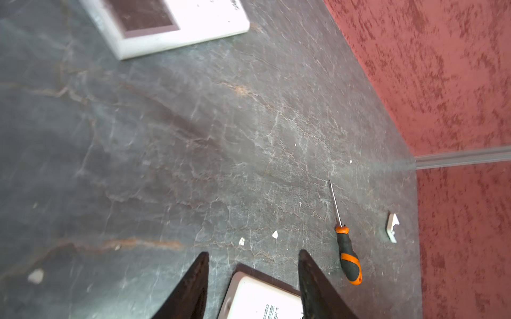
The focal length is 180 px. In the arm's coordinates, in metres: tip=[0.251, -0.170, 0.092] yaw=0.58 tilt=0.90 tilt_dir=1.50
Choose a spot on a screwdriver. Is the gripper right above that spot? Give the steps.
Screwdriver: at (350, 263)
Spot straight below the gripper: (192, 236)
Offset right in the picture: about 0.241 m
Offset up in the picture: about -0.061 m
Picture right, in the arm's axes = (cos(yaw), sin(yaw)) = (cos(0.58), sin(0.58)) = (0.836, 0.548)
Picture up, in the arm's axes = (-sin(yaw), cos(yaw)) = (-0.548, 0.836)
Move = offset right * picture right + offset up * picture up = 0.241 * (0.836, 0.548) + (-0.061) * (-0.548, 0.836) = (0.235, 0.081) m
Target = tip + move = (0.251, -0.170) + (0.235, 0.081) = (0.486, -0.089) m
Length of the move = sqrt(0.235^2 + 0.081^2) = 0.249 m
Lined up (within 0.02 m)? 0.249 >= 0.02, so no
